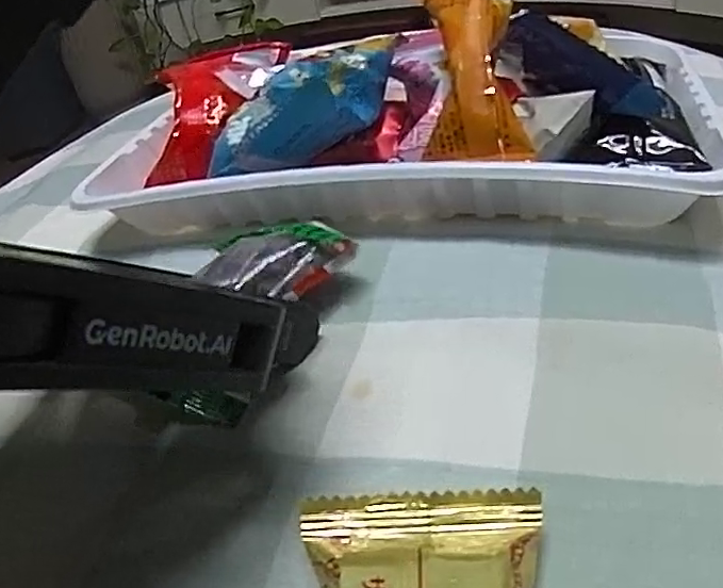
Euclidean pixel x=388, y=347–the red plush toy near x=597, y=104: not in the image
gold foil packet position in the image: x=424, y=586
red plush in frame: false
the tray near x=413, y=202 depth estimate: 234 millimeters
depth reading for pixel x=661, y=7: 1516 millimeters
